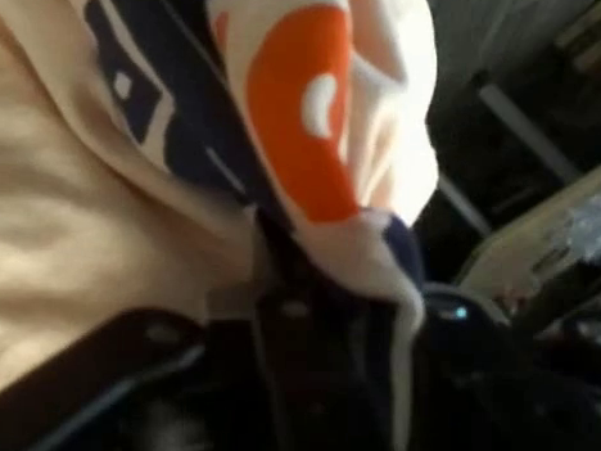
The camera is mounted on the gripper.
(1) What depth would a depth sensor at the camera report for the surface at (x=469, y=309) (millimetres)? Leave out the unit.
Solution: 136
(2) Between the surface at (x=75, y=409) and the surface at (x=99, y=380), what's the distance (millimetres)? Leave out the unit.
Solution: 6
(3) The surface at (x=483, y=5) and the surface at (x=245, y=243): distance (millimetres)? Leave out the unit.
Solution: 2107
(4) Depth estimate for the surface at (x=528, y=360), please. Answer in millimetres. Leave out the unit.
Solution: 123
(5) Estimate the distance from the camera to the surface at (x=483, y=5). Answer in millimetres. Leave out the unit.
Solution: 2162
(6) At what distance from the camera does the surface at (x=99, y=380) appear (millimetres)? Leave out the unit.
Solution: 110
(7) closer to camera: the surface at (x=245, y=243) or the surface at (x=197, y=419)?
Solution: surface at (x=197, y=419)
